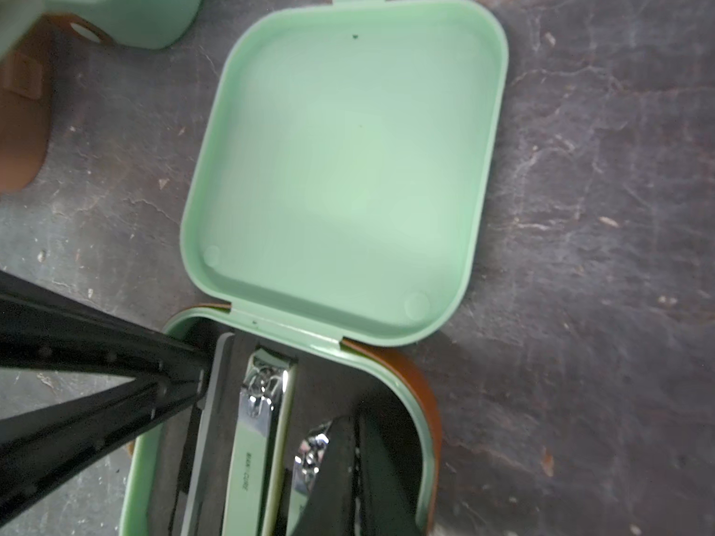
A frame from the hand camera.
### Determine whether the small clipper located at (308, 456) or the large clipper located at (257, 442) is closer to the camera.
The small clipper is nearer.

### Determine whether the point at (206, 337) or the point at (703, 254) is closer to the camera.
The point at (703, 254) is nearer.

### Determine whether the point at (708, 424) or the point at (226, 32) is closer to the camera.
The point at (708, 424) is nearer.

